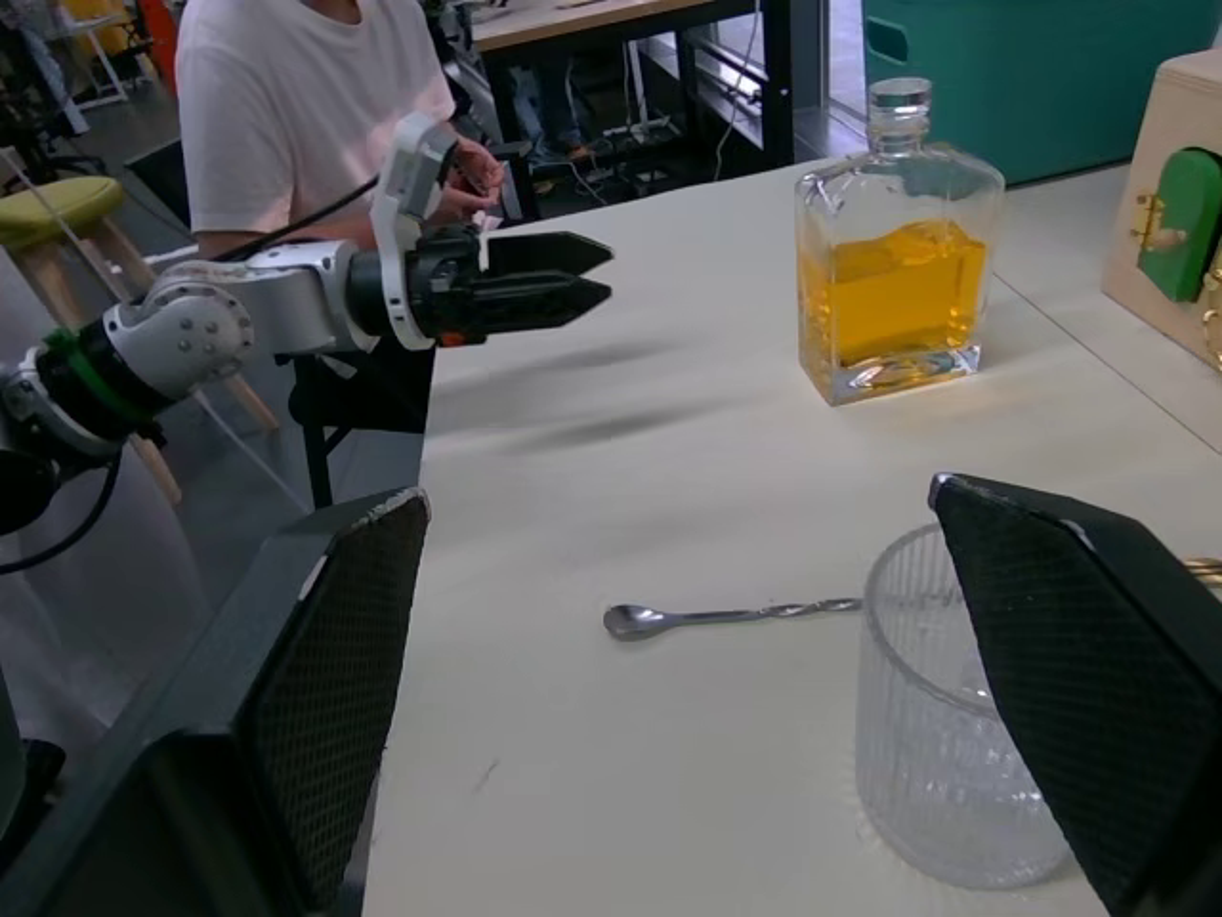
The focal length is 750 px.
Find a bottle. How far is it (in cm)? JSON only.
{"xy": [898, 220], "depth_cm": 36.6}
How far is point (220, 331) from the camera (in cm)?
38.3
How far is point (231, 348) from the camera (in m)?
0.388
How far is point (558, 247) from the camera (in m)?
0.455
